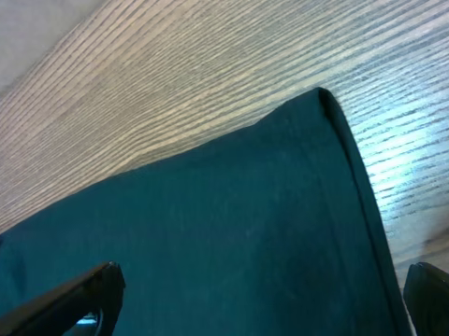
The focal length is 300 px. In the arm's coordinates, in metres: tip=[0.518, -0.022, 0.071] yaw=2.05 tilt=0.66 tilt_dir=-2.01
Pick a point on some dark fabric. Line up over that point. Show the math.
Dark fabric: pixel (238, 228)
Spot straight below the gripper: (324, 242)
Offset right in the image ≈ -0.053 m
Offset up in the image ≈ 0.004 m
Image right, in the arm's axes = (cos(yaw), sin(yaw)) = (cos(2.05), sin(2.05)) = (-0.461, 0.887)
Image up, in the arm's axes = (-sin(yaw), cos(yaw)) = (-0.887, -0.461)
Move = offset right * image right + offset up * image up = -0.053 * (-0.461, 0.887) + 0.004 * (-0.887, -0.461) = (0.021, -0.049) m
Goal = tip + move = (0.518, -0.022) + (0.021, -0.049) = (0.539, -0.071) m
Length of the move = sqrt(0.021^2 + (-0.049)^2) = 0.053 m
Lined up before moving (within 0.02 m)? 0.053 >= 0.02, so no
